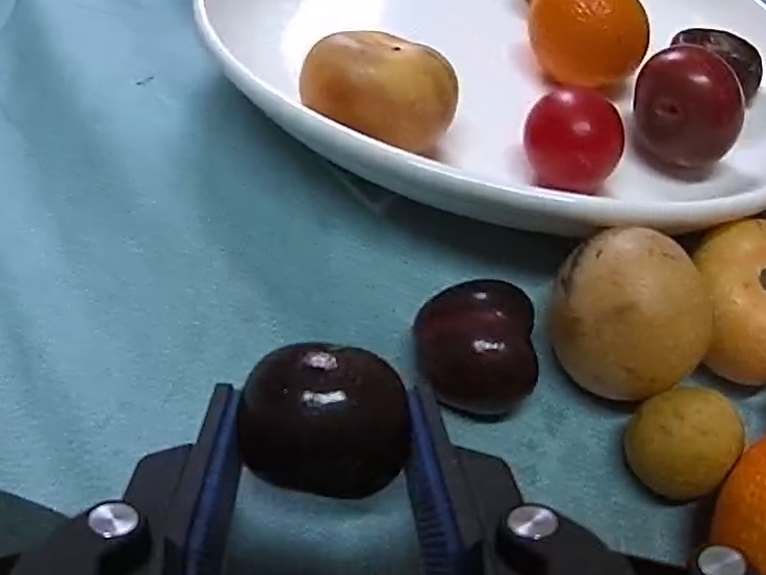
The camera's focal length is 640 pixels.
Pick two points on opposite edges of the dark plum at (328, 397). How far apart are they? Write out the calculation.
True size ~ 2.8 cm
Edge pixels: (317, 494), (335, 344)
Apparent size = sqrt((335 - 317)**2 + (494 - 344)**2) = 151 px
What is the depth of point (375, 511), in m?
0.127
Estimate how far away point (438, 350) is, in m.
0.139
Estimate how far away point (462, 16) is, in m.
0.265
